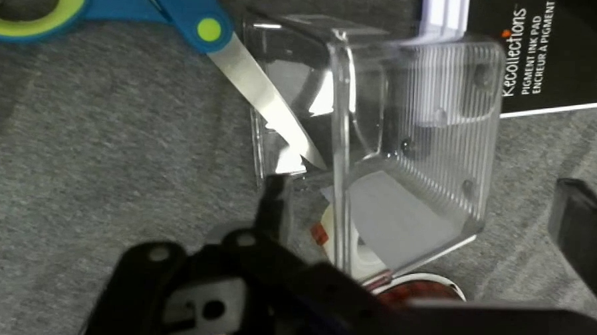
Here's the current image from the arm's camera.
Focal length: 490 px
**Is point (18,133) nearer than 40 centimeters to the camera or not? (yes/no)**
Yes

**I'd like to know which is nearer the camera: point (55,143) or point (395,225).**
point (395,225)

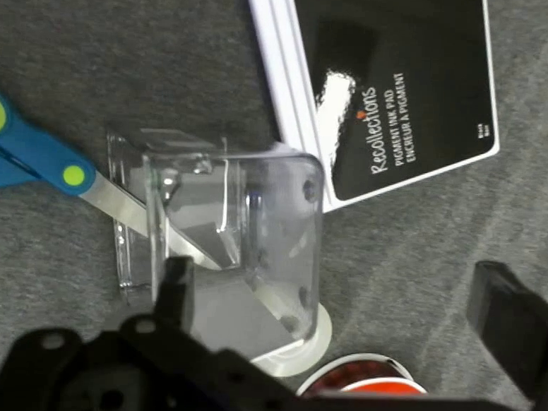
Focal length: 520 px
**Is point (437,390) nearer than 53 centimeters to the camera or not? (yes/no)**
Yes

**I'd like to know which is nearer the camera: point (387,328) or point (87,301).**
point (87,301)

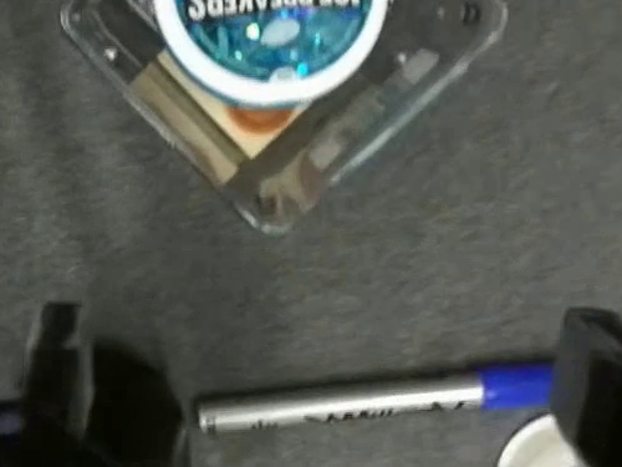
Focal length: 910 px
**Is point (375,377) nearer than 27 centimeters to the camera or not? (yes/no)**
No

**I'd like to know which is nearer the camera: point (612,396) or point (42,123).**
point (612,396)

